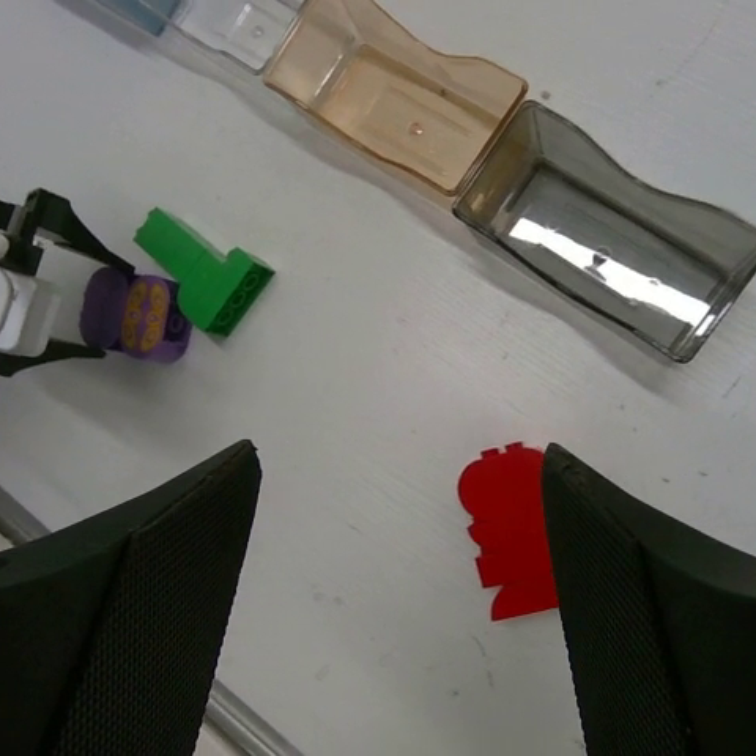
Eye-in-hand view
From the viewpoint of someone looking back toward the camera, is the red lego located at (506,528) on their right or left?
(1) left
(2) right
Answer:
1
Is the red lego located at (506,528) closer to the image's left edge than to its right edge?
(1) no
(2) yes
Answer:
1
